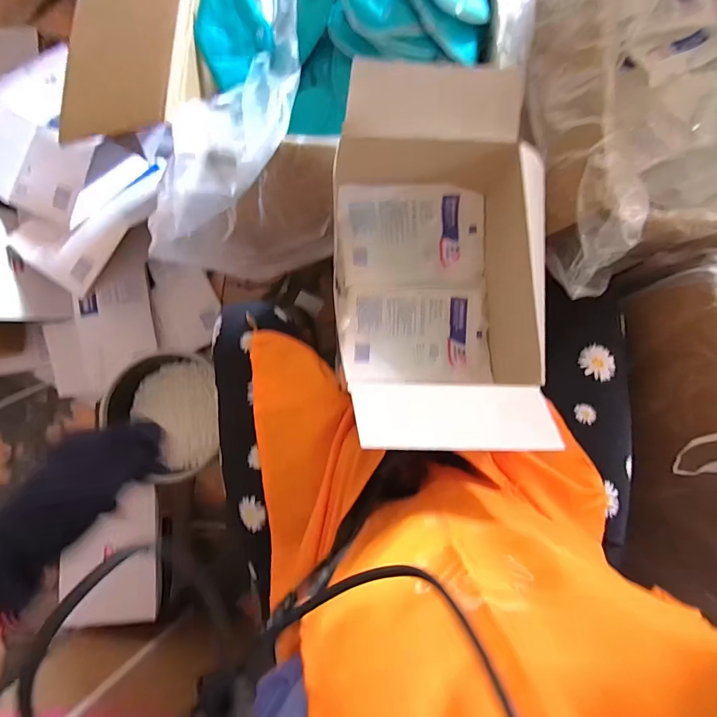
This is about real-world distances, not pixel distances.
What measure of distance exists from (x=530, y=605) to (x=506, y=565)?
4.9 cm

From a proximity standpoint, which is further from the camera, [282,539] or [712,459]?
[712,459]

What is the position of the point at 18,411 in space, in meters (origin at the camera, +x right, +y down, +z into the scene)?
(-0.823, 0.128, 0.959)

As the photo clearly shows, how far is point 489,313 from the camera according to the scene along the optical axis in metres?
0.503

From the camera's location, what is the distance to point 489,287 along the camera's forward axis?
50.6cm

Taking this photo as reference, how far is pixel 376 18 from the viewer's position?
48.7cm

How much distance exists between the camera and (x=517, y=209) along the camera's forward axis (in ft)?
1.394

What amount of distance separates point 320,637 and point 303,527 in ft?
0.628

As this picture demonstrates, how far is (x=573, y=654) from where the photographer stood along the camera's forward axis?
0.204 metres

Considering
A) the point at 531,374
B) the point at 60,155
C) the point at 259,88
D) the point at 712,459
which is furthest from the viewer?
the point at 60,155

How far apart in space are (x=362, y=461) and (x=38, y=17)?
151.2 cm

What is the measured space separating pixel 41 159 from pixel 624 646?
3.780 feet

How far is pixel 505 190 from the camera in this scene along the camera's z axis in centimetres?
45.6

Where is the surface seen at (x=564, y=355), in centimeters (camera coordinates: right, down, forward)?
(25.2, -0.3, 48.6)

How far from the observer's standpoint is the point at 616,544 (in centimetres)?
46.1

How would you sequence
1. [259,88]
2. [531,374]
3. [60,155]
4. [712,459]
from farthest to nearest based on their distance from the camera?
1. [60,155]
2. [259,88]
3. [712,459]
4. [531,374]

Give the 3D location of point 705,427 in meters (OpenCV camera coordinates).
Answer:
(0.423, 0.085, 0.483)

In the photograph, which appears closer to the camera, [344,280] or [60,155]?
[344,280]

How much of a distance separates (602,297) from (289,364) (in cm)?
40.7

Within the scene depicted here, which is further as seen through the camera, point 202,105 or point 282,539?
point 202,105

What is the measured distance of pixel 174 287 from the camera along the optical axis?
988 mm

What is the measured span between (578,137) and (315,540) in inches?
22.30

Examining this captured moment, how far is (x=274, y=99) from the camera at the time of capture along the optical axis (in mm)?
478
